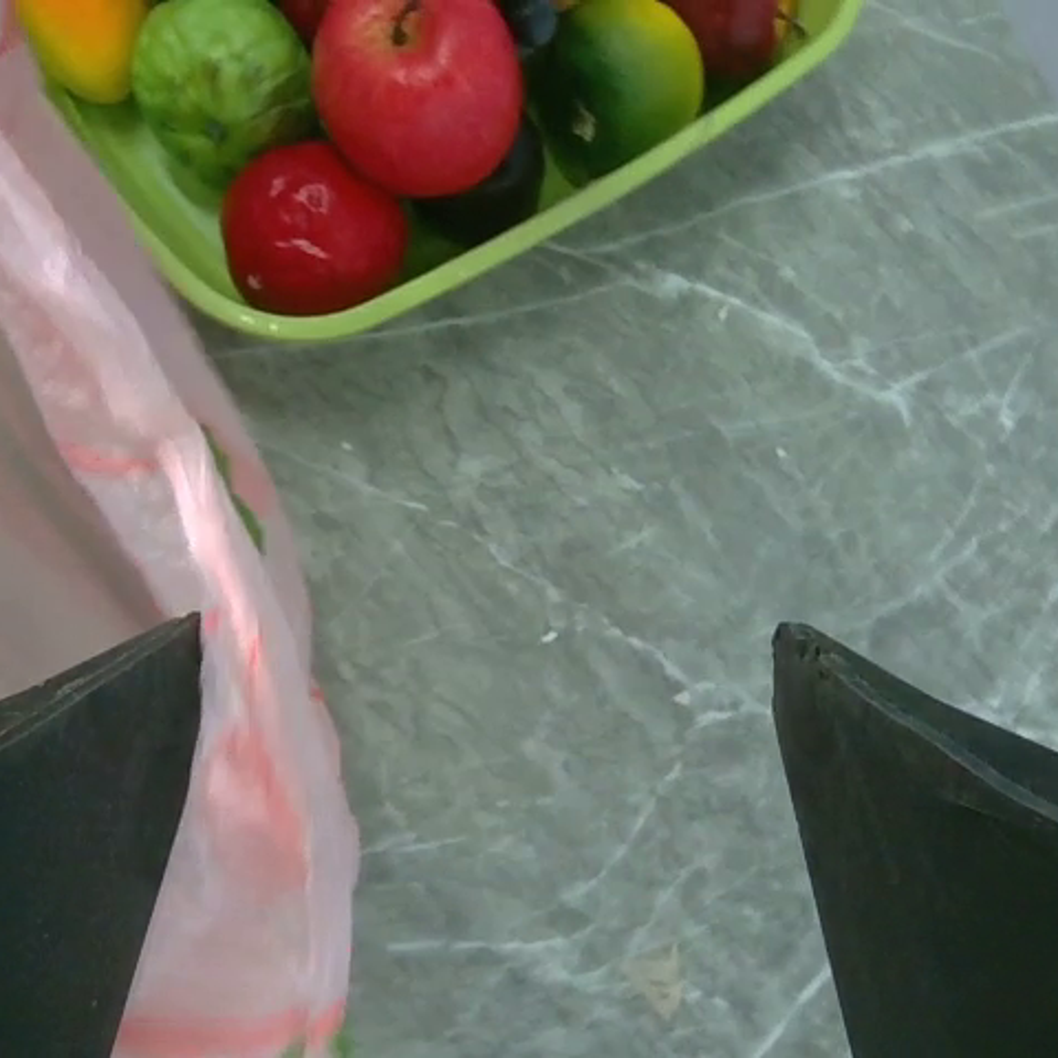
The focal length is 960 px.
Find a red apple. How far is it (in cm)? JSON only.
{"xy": [417, 82], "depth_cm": 33.6}
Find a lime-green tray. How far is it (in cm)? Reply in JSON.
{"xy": [177, 214], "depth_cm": 41.9}
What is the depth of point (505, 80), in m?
0.346
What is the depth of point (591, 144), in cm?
43.4
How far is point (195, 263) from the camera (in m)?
0.411
